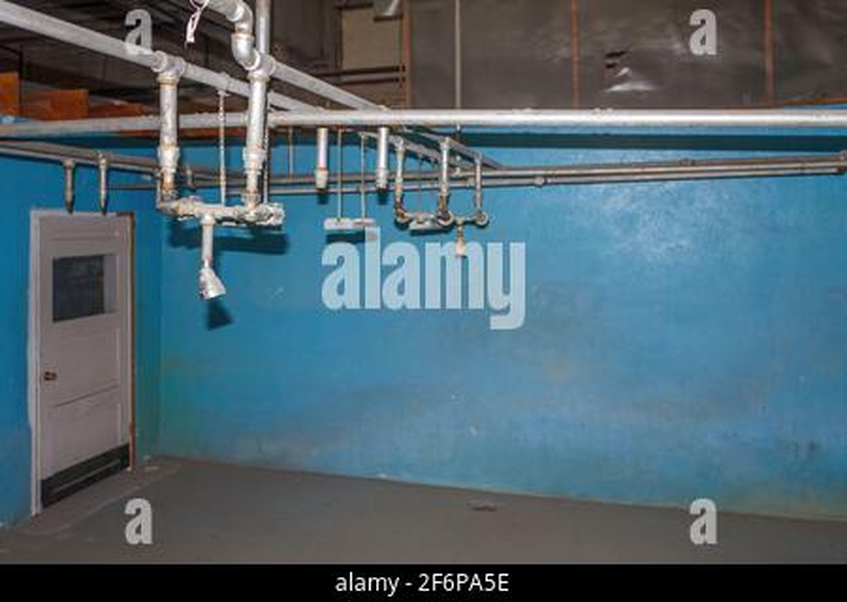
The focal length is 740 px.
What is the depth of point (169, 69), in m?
1.994
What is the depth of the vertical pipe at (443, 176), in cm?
310.2
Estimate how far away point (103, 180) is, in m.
3.310
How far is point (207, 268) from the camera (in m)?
2.062
